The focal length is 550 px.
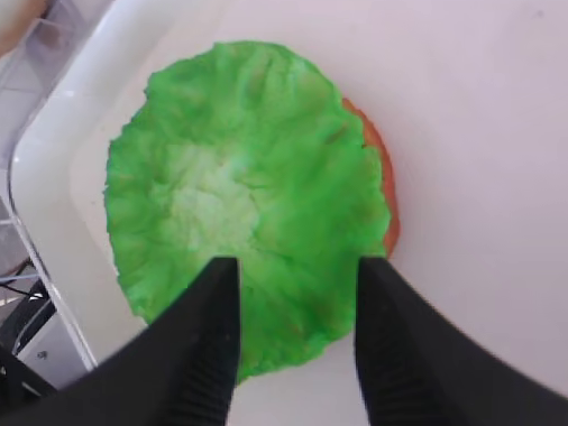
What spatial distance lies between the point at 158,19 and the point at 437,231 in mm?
148

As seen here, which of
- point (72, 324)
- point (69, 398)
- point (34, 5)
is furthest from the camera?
point (34, 5)

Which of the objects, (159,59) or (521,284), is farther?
(159,59)

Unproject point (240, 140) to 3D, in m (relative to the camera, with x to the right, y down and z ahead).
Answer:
(-0.012, -0.020, 0.154)

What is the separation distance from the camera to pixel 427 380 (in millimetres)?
73

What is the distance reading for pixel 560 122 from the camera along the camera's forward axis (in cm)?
16.2

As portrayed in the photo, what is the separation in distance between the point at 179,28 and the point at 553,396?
0.210 metres

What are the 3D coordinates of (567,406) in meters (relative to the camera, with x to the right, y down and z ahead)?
(0.034, 0.023, 0.066)

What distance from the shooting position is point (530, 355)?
170 mm

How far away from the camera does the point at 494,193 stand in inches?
6.79

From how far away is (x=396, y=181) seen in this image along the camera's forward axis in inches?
7.42

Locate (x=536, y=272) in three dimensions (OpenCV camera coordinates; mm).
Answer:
(77, 18, 168)

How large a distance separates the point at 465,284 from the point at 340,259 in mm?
53

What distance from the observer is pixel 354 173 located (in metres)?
0.147

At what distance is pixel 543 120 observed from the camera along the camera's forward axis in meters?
0.164

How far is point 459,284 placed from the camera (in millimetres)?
179

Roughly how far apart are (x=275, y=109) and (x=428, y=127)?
0.060 m

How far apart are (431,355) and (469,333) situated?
108 millimetres

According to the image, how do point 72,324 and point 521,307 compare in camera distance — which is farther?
point 72,324

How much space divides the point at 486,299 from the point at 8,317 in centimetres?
186.7

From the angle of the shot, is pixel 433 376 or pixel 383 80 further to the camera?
pixel 383 80

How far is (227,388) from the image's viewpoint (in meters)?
0.109

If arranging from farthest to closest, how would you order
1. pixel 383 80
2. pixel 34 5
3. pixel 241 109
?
pixel 34 5 > pixel 383 80 > pixel 241 109
